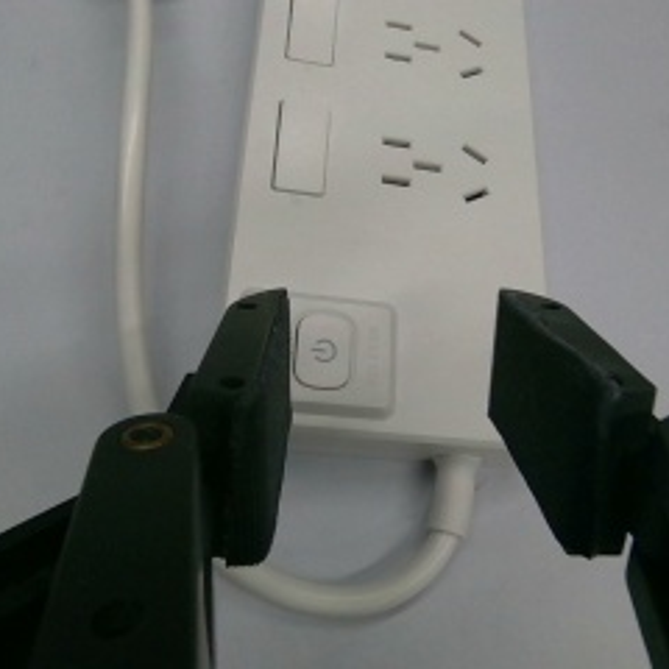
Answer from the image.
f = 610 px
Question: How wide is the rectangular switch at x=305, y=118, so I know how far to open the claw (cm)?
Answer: 1.4cm

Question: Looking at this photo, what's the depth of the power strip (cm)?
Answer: 16.4cm

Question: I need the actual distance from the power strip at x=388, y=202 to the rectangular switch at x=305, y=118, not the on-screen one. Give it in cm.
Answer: 3.4cm

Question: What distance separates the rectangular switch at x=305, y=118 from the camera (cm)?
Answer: 16.8cm

